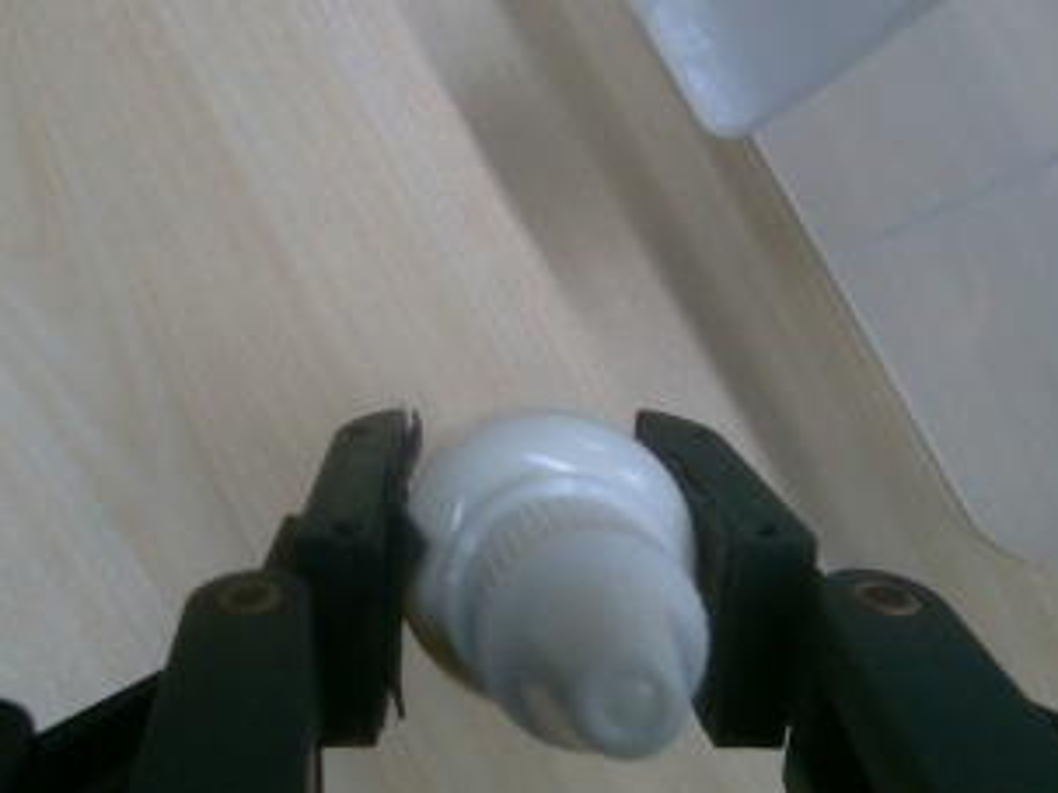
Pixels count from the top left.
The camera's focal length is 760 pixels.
will need to grip the white screw-cap bottle at pixel (556,585), how wide is it
It's about 3.0 cm across.
